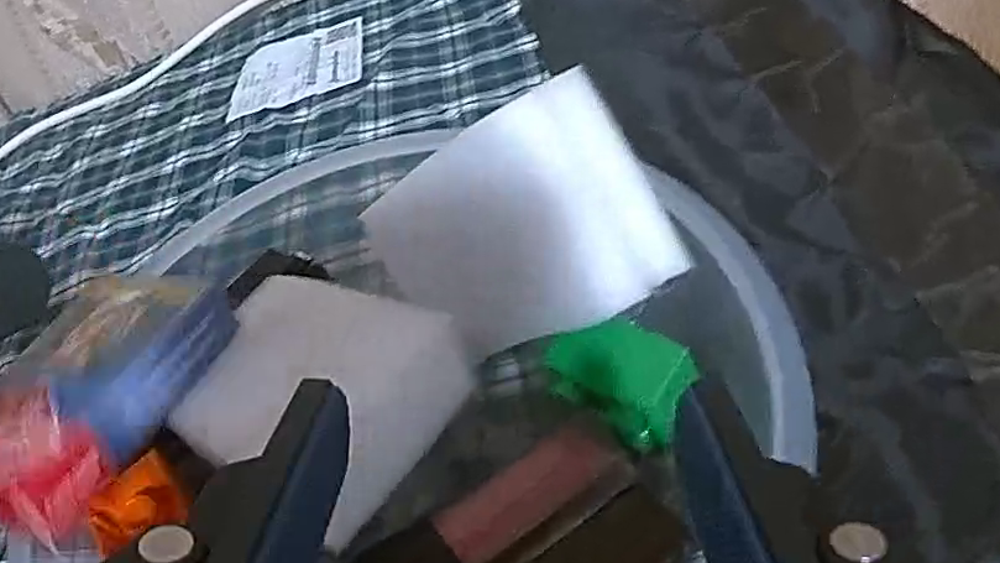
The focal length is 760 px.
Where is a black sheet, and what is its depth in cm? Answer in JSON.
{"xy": [958, 224], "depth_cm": 21.7}
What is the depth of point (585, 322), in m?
0.160
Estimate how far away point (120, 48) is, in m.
0.479
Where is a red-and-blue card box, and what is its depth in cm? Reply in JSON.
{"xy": [93, 397], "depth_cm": 16.5}
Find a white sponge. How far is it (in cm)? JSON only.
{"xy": [525, 212], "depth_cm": 16.1}
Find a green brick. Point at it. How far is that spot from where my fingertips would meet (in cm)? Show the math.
Where the fingertips would meet: pixel (516, 412), depth ~ 12.9 cm
Green brick: pixel (624, 366), depth ~ 17.6 cm
Ahead = object depth - fingertip depth = 17.6 - 12.9 = 4.7 cm
Right of the fingertips ~ 2.6 cm
Down from the fingertips ~ 0.2 cm
Straight-line distance = sqrt(ahead**2 + right**2 + down**2) = sqrt(4.7**2 + 2.6**2 + 0.2**2) = 5.4 cm
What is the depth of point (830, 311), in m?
0.209
